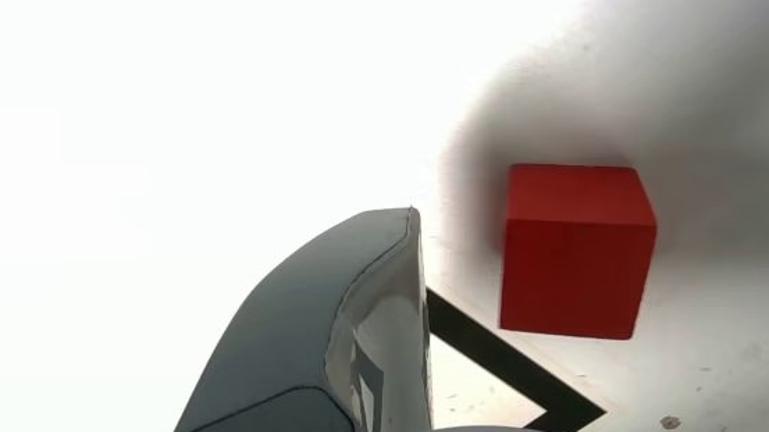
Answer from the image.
Could you work out the distance between the black strip near (573,411) and the red cube near (579,241)?

118 millimeters

How wide must the gripper open to fit around the red cube?

39 millimeters

I want the one farther from the camera, the black strip near (573,411) or the red cube.

the black strip

